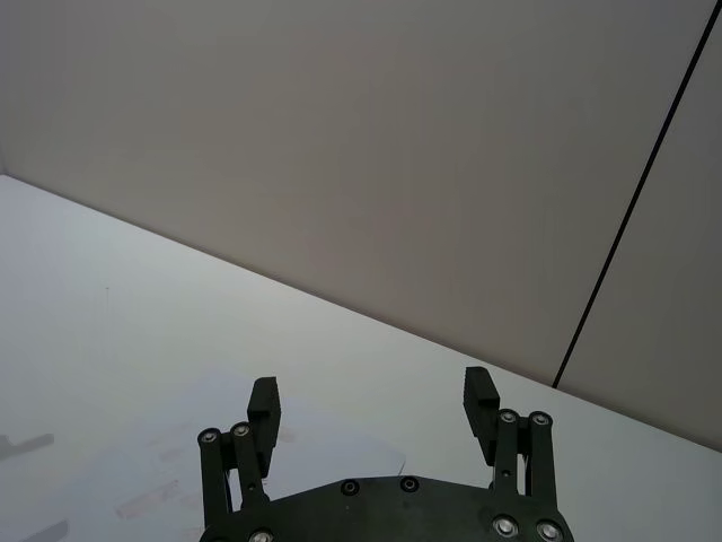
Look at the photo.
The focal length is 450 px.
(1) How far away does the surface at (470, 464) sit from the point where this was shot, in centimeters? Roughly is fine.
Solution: approximately 36 centimeters
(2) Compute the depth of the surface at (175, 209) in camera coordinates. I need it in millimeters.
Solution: approximately 615 millimeters
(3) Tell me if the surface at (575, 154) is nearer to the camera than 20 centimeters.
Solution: no
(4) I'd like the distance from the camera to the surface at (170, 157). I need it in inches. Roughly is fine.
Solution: approximately 23 inches
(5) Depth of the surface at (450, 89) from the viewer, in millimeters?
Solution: approximately 389 millimeters
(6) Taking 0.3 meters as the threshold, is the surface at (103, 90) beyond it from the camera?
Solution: yes
